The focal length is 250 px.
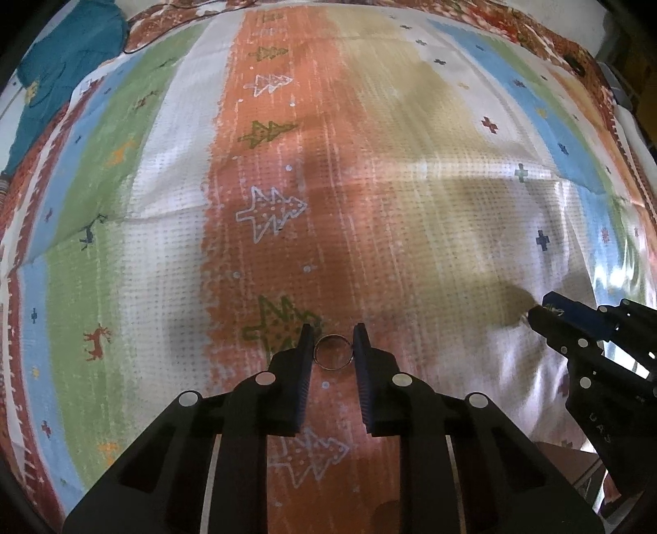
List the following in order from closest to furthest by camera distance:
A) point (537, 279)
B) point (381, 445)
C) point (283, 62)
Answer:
point (381, 445)
point (537, 279)
point (283, 62)

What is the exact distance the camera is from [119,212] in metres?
0.129

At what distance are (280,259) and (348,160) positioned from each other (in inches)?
2.97

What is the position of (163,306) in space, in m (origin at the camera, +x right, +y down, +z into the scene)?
(-0.096, 0.020, 0.119)

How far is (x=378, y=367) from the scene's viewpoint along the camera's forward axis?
86 millimetres

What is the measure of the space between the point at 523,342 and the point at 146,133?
0.331 metres

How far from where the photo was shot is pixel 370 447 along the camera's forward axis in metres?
0.108

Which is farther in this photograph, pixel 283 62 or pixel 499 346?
pixel 283 62

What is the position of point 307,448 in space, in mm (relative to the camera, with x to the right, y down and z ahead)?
(-13, 90, 104)

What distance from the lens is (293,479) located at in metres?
0.097

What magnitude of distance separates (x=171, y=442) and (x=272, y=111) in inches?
7.96

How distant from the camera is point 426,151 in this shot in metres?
0.152

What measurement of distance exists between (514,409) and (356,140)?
208 millimetres

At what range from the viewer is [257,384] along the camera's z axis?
0.239 feet

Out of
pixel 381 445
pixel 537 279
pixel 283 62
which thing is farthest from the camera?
pixel 283 62

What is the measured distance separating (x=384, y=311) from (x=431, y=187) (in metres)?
0.085

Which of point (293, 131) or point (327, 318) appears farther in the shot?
point (293, 131)

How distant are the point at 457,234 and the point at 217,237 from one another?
141 mm

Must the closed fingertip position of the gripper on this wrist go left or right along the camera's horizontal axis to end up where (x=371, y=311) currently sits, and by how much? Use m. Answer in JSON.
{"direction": "right", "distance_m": 0.020}

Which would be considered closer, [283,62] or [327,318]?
[327,318]

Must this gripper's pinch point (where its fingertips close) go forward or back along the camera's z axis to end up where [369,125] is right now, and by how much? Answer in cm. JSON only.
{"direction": "forward", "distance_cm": 2.7}

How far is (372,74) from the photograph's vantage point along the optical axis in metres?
0.177

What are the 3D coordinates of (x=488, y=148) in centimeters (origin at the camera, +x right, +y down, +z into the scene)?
(12.5, -9.8, 15.7)

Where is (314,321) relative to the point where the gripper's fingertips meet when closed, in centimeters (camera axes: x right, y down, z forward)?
(-0.9, -0.9, -0.5)

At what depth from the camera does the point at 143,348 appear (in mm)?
111

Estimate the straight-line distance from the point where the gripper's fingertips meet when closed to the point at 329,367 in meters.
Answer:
0.017

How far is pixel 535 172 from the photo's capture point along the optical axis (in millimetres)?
154
